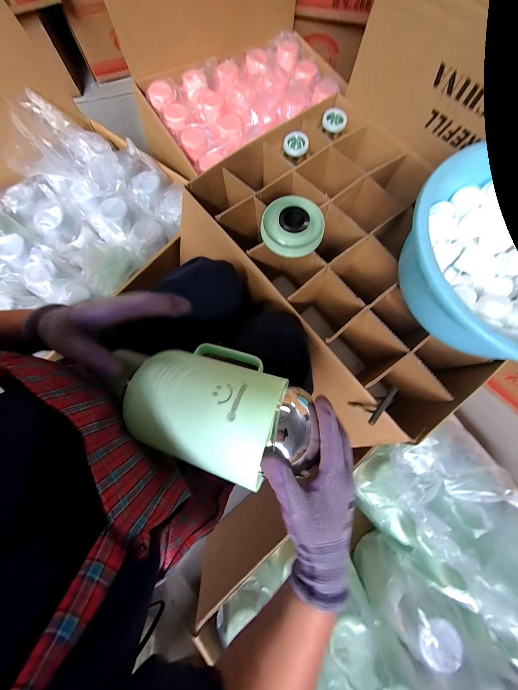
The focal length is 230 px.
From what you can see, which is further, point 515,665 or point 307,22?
point 307,22

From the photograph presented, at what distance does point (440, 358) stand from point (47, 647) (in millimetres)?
687

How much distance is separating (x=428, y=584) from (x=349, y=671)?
0.761 ft

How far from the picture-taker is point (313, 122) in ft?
1.90

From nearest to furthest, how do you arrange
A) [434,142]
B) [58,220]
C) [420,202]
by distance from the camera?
1. [420,202]
2. [434,142]
3. [58,220]

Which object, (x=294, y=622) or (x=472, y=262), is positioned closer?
(x=294, y=622)

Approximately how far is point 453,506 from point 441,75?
33.64 inches

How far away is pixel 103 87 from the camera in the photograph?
104.8cm

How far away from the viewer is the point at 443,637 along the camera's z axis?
461 millimetres

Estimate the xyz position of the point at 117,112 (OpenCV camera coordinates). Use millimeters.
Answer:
(-657, -1081, 1080)

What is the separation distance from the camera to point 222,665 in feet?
0.81

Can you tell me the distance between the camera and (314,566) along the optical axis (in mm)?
213

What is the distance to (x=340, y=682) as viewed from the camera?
16.67 inches

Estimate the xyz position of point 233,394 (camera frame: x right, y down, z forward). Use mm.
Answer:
(-27, 52, 245)

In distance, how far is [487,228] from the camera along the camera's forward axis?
1.339 ft

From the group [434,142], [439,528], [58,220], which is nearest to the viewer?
[439,528]

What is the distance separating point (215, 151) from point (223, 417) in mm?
831

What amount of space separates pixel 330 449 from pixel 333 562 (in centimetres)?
9.6

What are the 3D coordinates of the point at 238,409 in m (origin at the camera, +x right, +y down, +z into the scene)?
(-0.020, 0.065, 0.235)

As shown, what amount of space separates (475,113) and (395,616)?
1076mm

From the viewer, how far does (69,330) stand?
0.821 ft

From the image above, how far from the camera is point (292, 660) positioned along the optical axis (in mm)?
208
